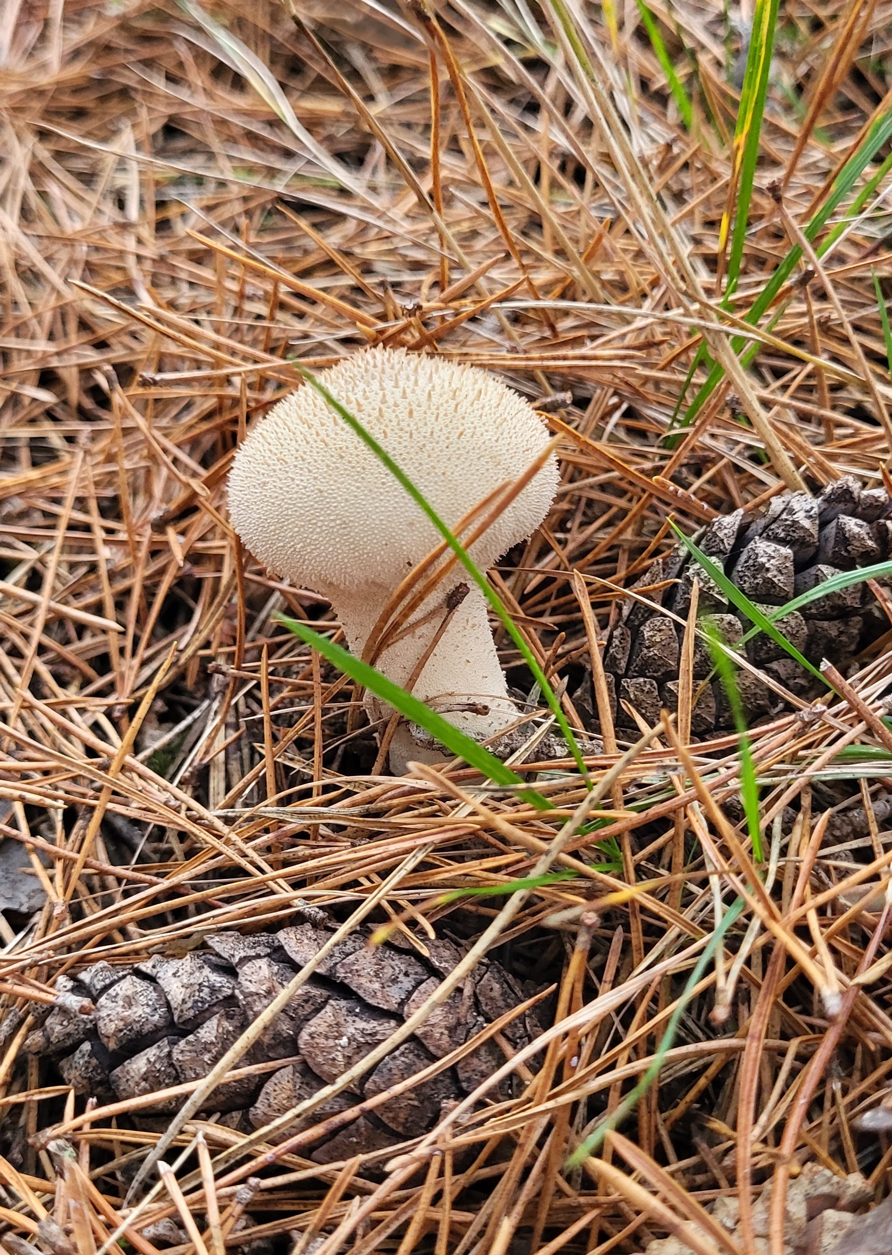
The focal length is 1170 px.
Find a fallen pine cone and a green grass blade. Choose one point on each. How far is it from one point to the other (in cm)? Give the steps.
Fallen pine cone: pixel (311, 1028), depth: about 14.3 cm
Green grass blade: pixel (463, 558), depth: about 13.6 cm
Gap across the image: about 6.0 cm
Depth gap = 14.3 - 13.6 = 0.7 cm
Total distance = sqrt(gap across the image^2 + depth gap^2) = sqrt(6.0^2 + 0.7^2) = 6.0 cm
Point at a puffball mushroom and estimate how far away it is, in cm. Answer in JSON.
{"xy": [383, 525], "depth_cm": 15.9}
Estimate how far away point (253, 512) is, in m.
0.166
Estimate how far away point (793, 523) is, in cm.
17.2
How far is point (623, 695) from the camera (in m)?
0.180
